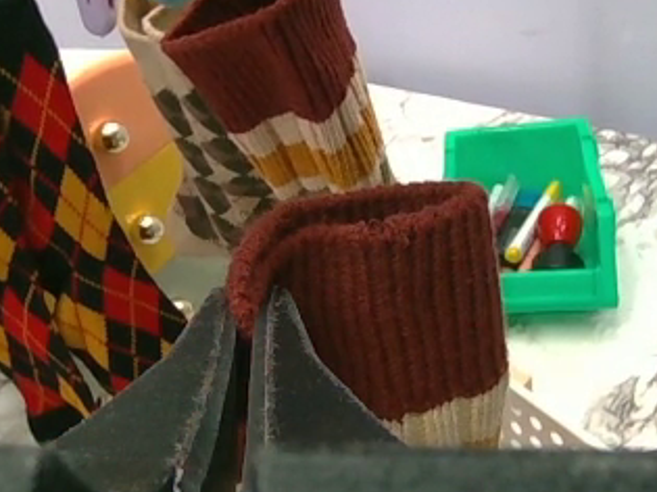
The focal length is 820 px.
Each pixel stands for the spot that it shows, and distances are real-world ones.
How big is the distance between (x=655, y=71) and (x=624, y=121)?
68mm

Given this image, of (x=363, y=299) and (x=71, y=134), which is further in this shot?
(x=71, y=134)

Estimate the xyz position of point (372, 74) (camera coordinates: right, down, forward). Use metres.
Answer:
(0.056, -0.223, 1.049)

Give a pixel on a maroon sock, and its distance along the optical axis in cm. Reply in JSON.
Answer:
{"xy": [384, 288], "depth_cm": 14.7}

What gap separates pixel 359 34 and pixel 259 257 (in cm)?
92.6

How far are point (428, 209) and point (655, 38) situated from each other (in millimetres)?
729

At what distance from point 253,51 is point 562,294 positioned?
1.381ft

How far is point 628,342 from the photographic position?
23.36 inches

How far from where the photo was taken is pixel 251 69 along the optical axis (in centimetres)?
23.3

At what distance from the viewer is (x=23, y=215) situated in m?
0.449

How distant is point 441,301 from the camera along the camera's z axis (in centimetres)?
15.1

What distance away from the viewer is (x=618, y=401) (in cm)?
55.4

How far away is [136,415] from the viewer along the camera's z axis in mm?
87

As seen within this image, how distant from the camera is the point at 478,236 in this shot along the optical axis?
0.152 metres

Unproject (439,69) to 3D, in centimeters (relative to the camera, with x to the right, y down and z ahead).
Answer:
(13.2, -21.2, 97.6)

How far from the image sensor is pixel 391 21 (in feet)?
3.220

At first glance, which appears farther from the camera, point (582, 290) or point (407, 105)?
point (407, 105)

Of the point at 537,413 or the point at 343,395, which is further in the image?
the point at 537,413
